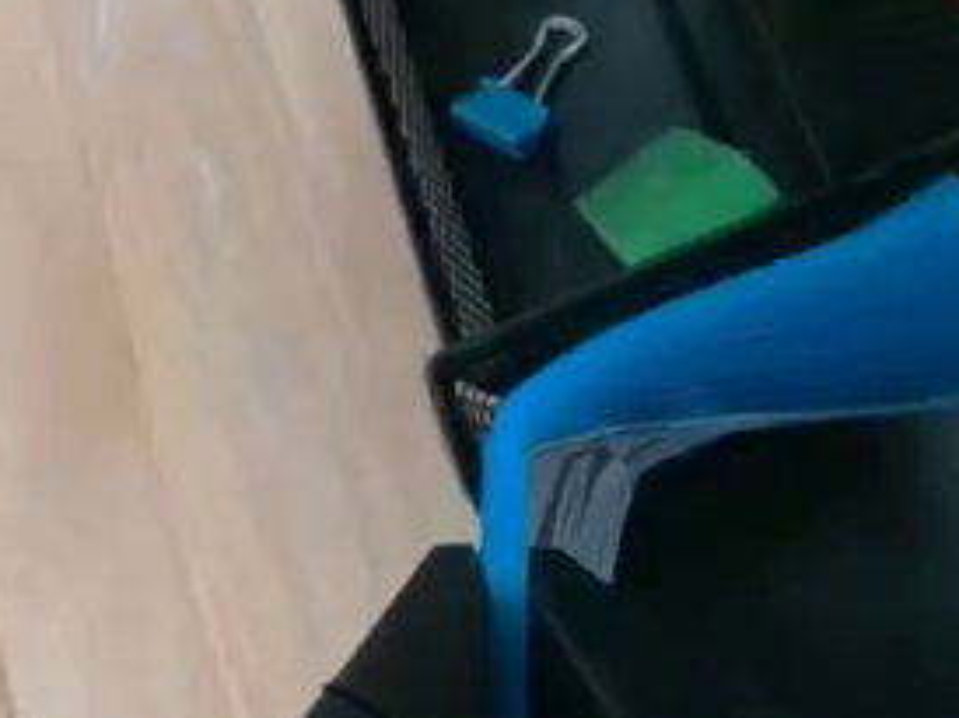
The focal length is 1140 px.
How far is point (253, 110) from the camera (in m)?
0.221
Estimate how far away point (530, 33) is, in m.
0.195
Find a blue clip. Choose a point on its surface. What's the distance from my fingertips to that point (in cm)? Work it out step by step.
Where the fingertips would meet: at (495, 591), depth ~ 10.9 cm
Blue clip: at (502, 113), depth ~ 19.0 cm
Ahead = object depth - fingertip depth = 19.0 - 10.9 = 8.1 cm
Right of the fingertips ~ 0.9 cm
Down from the fingertips ~ -6.6 cm
Straight-line distance = sqrt(ahead**2 + right**2 + down**2) = sqrt(8.1**2 + 0.9**2 + (-6.6)**2) = 10.5 cm
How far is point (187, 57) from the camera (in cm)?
23.1
